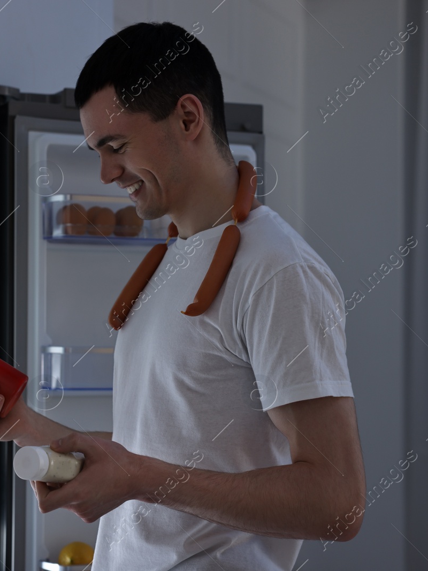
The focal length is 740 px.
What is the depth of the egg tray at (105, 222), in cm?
213.7
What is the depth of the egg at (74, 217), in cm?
210.5
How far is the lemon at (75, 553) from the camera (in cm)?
206.6
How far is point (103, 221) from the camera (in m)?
2.146
